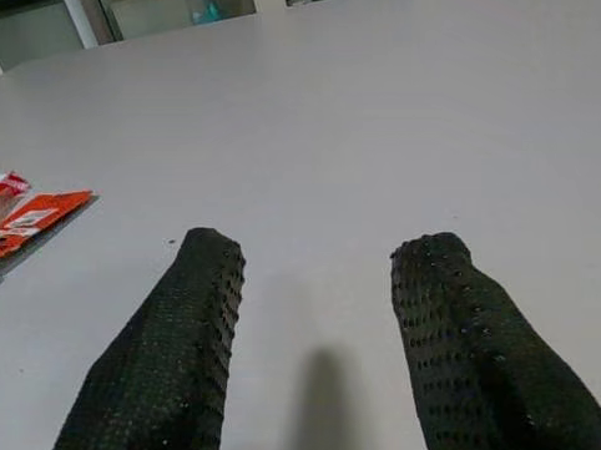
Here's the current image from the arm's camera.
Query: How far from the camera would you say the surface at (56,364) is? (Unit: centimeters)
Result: 18.0 cm
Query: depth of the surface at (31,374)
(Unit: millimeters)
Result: 178 mm
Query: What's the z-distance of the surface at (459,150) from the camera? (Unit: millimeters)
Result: 240 mm
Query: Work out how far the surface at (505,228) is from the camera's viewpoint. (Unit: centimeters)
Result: 18.5 cm
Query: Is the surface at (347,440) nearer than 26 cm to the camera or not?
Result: yep
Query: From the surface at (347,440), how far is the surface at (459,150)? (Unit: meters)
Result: 0.156 m
